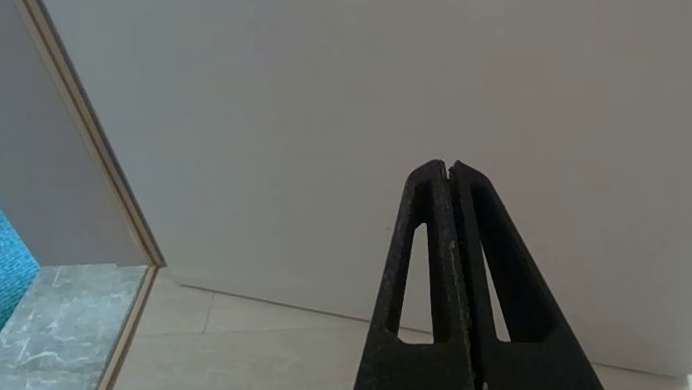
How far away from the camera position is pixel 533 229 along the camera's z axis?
707 millimetres

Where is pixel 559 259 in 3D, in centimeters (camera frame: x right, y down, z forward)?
(29.7, 9.1, 72.8)

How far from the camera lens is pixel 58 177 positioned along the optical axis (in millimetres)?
959

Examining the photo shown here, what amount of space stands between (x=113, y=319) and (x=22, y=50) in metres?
0.469

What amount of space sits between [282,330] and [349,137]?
0.420 meters

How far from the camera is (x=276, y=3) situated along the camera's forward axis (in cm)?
62.5

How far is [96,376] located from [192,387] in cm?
15.8

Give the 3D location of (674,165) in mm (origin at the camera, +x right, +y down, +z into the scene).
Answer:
(376, -33, 585)

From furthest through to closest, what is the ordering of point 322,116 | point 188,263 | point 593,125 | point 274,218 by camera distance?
point 188,263, point 274,218, point 322,116, point 593,125

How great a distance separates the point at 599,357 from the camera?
2.726 feet

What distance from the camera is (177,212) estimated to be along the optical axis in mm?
929

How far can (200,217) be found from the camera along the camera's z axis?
0.916 m

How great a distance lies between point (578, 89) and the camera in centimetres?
56.7

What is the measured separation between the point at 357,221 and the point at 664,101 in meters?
0.435

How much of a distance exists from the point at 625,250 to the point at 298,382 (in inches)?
21.29

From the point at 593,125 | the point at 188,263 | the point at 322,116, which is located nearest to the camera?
the point at 593,125

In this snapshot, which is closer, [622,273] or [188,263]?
[622,273]

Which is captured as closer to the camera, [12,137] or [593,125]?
[593,125]

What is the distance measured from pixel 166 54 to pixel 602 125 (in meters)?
0.544

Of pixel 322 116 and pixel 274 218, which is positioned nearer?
pixel 322 116

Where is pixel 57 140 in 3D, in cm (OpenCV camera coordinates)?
(-45.3, -8.6, 90.5)

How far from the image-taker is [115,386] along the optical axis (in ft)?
3.012

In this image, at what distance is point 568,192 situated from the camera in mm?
653
